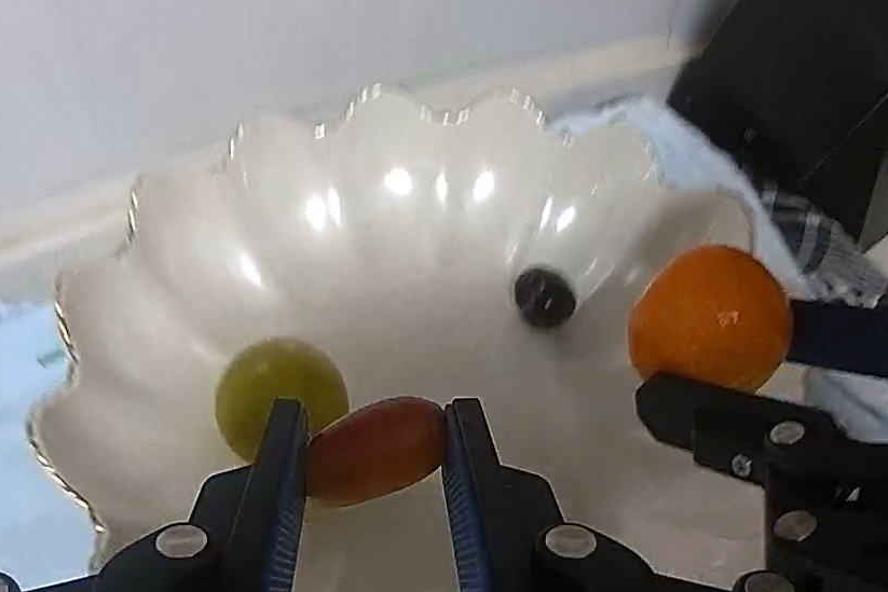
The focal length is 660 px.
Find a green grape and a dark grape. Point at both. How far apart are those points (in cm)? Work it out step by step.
Green grape: pixel (264, 380), depth ≈ 22.0 cm
Dark grape: pixel (542, 296), depth ≈ 27.8 cm
Gap across the image ≈ 11.2 cm
Depth gap = 27.8 - 22.0 = 5.8 cm
Total distance = sqrt(gap across the image^2 + depth gap^2) = sqrt(11.2^2 + 5.8^2) = 12.6 cm
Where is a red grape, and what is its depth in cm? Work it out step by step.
Location: (378, 450)
Opposite edges: (359, 409), (388, 494)
Span in pixels = sqrt((388 - 359)^2 + (494 - 409)^2) = 90 px
Physical span ≈ 1.6 cm
Distance from the camera = focal length * physical span / span in pixels = 660 * 1.6 / 90 = 11.7 cm
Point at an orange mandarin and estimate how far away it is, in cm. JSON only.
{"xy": [712, 317], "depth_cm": 14.3}
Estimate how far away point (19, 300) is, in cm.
29.2
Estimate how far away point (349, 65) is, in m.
0.326
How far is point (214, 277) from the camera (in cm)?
28.6
